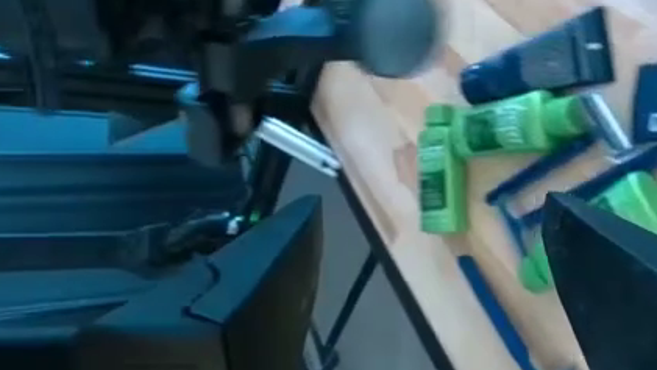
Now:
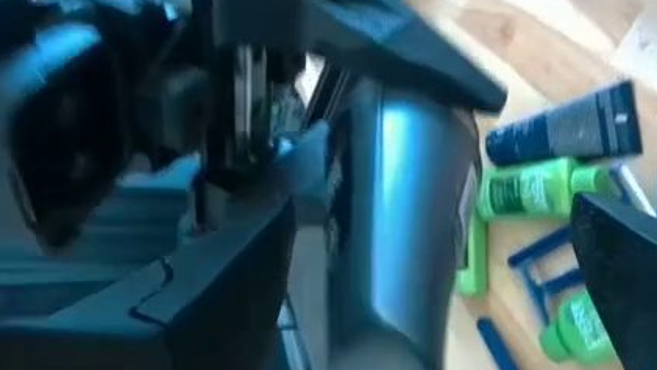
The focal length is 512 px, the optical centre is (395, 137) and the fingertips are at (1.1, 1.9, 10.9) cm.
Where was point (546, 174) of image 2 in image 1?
[520, 107]
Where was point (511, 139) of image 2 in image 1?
[485, 75]
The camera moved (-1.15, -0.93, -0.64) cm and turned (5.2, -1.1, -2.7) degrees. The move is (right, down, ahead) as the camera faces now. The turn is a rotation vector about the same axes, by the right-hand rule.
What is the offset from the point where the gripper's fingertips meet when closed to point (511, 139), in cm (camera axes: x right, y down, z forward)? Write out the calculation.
Match in image 1: (485, 75)
Lens distortion: small
Corrected for the turn = (485, 75) rotated by (-5.2, 1.1, 2.7) degrees = (496, 126)
Shift in x = 496 - 511 = -15 px
Pixels from centre = 496 - 395 = 101 px
Depth = (focal length * move right - pixels from centre * move ahead) / shift = (512 * (-1.15) - 101 * (-0.64)) / (-15) = (-588.8 - (-64.64)) / (-15) = -524.16 / (-15) = 34.9 cm
Right of the camera = (x - centre x) * depth / focal length = (511 - 395) * 34.9 / 512 = 7.9 cm
Down from the camera = (y - centre y) * depth / focal length = (139 - 137) * 34.9 / 512 = 0.1 cm
Offset = (right, down, depth) - fingertips = (7.9, 0.1, 34.9) - (1.1, 1.9, 10.9) = (6.8, -1.8, 24.0) cm
Between the fingers? no
